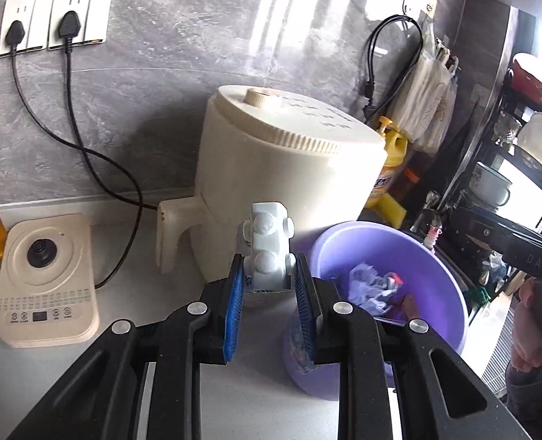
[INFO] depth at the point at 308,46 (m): 0.355
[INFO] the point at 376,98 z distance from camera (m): 0.498
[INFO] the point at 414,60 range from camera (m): 0.439
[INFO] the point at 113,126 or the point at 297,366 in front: point at 297,366
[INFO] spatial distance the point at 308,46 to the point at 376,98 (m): 0.230
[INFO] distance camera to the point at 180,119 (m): 0.351
